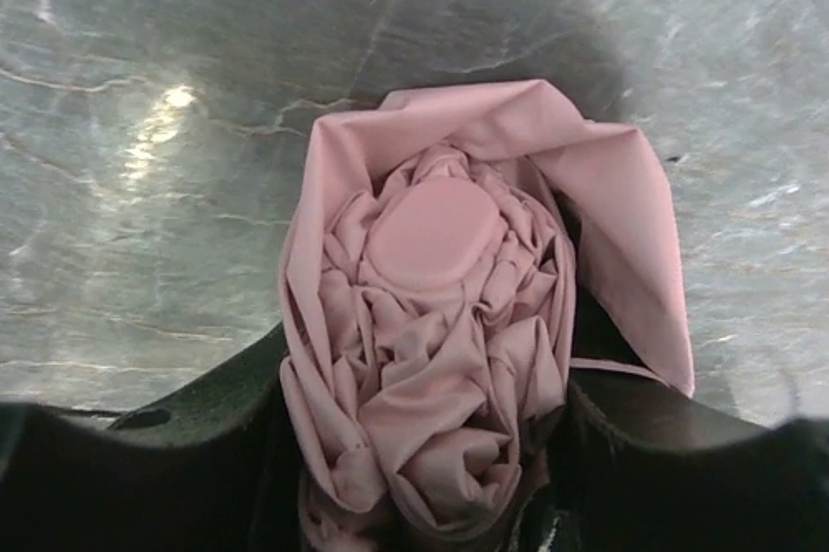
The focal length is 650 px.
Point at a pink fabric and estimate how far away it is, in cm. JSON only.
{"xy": [428, 287], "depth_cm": 8.5}
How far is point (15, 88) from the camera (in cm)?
8.7
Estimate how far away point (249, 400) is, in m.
0.079
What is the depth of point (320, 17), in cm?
8.3
